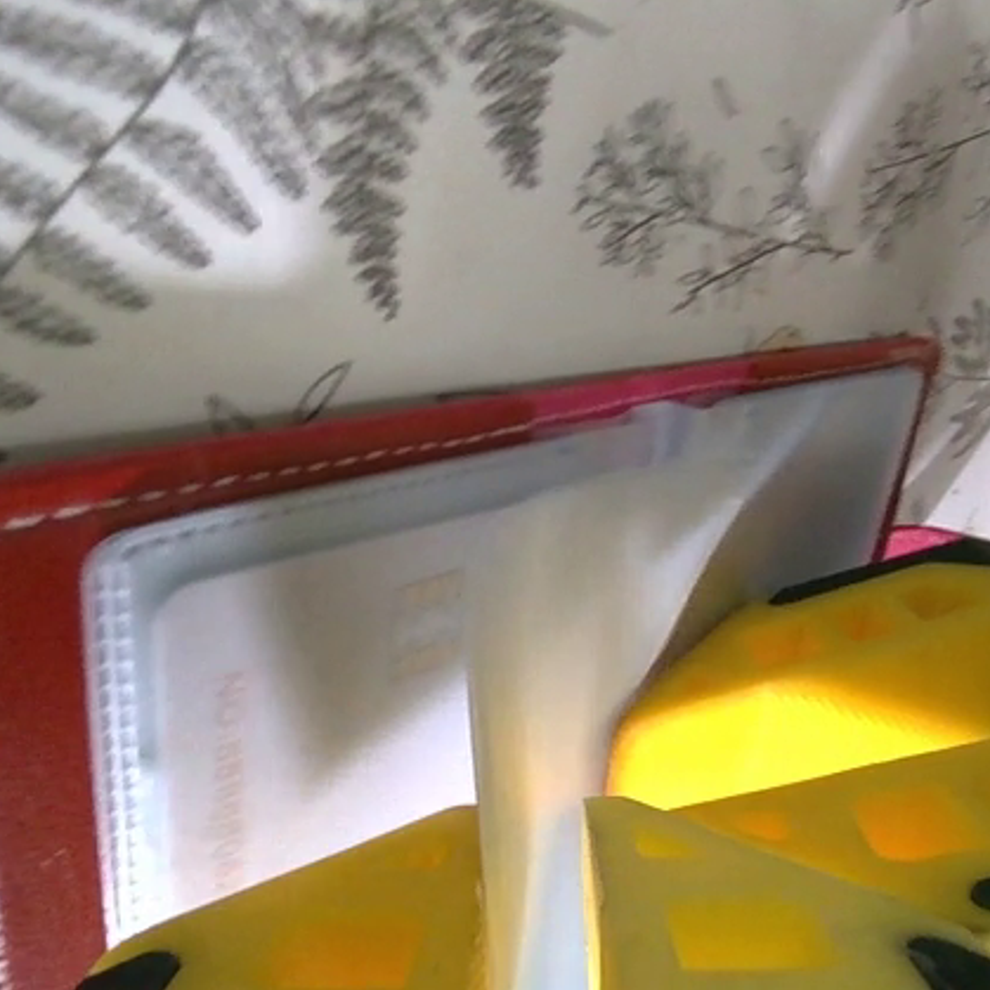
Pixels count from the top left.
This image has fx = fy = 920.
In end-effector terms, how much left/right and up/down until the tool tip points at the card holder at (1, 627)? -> left by 4.1 centimetres, up by 3.4 centimetres
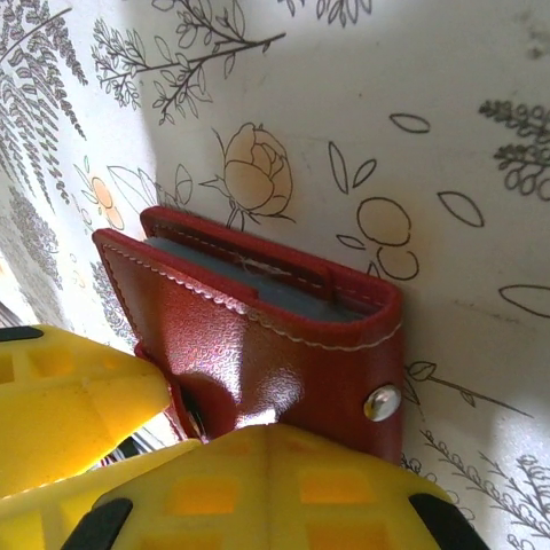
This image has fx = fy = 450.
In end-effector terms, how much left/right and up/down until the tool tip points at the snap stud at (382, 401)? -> right by 1.7 centimetres, up by 2.4 centimetres
